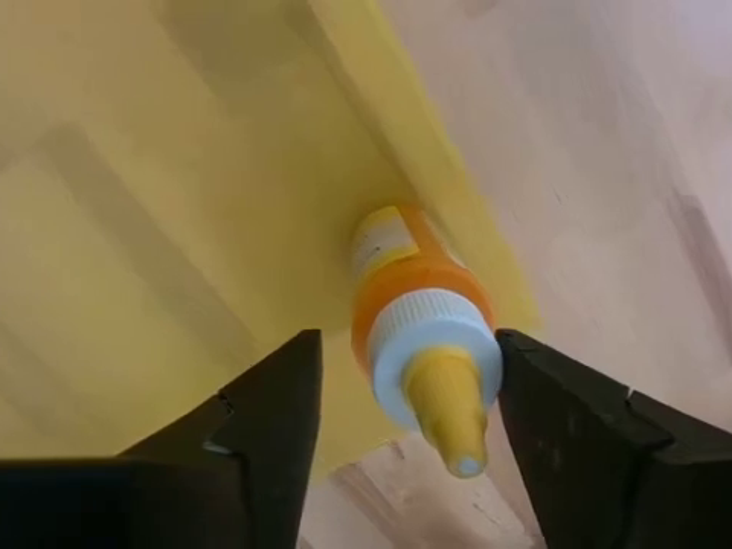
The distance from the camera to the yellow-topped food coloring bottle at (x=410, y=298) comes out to 105 millimetres.
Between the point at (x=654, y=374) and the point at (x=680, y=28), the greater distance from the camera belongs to the point at (x=654, y=374).
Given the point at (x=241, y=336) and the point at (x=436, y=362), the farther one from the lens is the point at (x=241, y=336).
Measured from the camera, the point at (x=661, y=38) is 172 millimetres away.
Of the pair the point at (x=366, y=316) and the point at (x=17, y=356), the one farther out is the point at (x=17, y=356).
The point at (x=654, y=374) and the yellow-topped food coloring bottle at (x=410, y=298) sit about 162 millimetres from each other.
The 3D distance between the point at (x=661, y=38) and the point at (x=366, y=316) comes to 151 millimetres.
